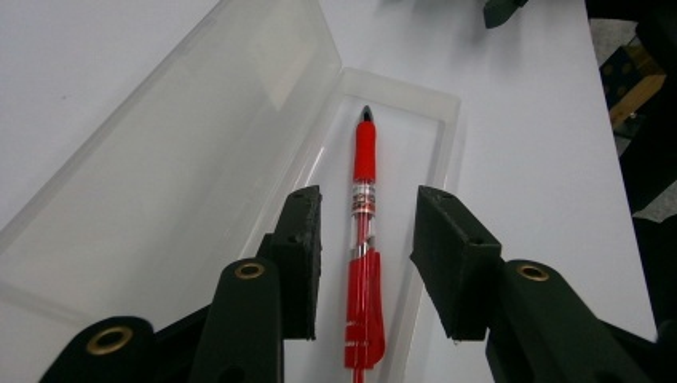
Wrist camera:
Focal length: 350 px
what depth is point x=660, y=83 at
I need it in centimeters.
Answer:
86.6
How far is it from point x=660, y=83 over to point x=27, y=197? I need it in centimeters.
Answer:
121.9
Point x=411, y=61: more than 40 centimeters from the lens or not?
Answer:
No.
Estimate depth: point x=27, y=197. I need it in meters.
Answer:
0.172
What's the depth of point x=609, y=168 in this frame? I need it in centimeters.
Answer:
20.4
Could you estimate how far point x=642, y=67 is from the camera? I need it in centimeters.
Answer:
85.8
